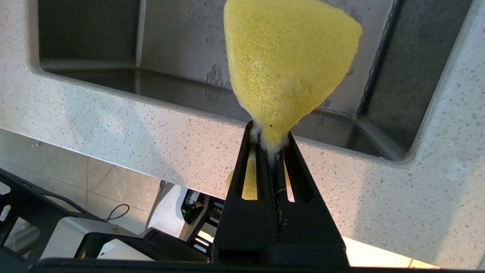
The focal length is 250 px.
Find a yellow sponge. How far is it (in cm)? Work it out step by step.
Pixel: (292, 37)
Endpoints: (230, 76), (344, 76)
Size in pixels = 344 - 230 = 114 px
Physical size ≈ 4.7 cm
Distance from the camera = focal length · physical size / size in pixels = 250 · 4.7 / 114 = 10.3 cm
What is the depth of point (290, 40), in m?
0.095
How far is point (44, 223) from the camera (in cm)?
42.0
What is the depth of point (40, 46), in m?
0.352
